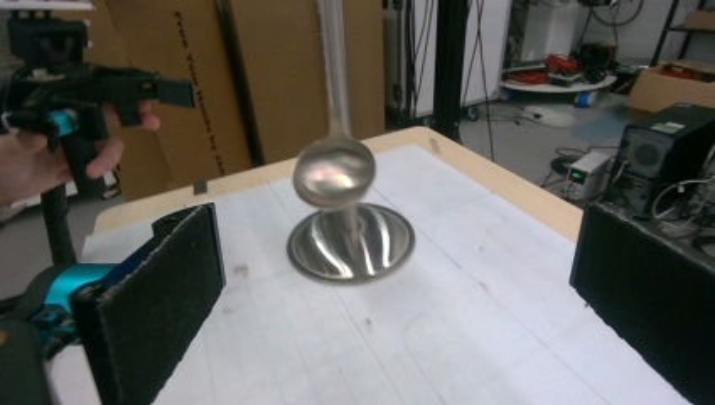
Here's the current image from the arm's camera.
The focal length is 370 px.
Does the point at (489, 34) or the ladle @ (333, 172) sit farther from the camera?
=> That's the point at (489, 34).
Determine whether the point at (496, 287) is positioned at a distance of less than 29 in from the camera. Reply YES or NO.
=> YES
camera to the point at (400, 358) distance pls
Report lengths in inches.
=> Somewhere near 11.6 in.
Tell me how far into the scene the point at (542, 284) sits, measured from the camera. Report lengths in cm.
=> Depth: 35.3 cm.
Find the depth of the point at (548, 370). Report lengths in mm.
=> It's roughly 279 mm from the lens.
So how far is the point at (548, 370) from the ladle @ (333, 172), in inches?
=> Roughly 8.9 in.
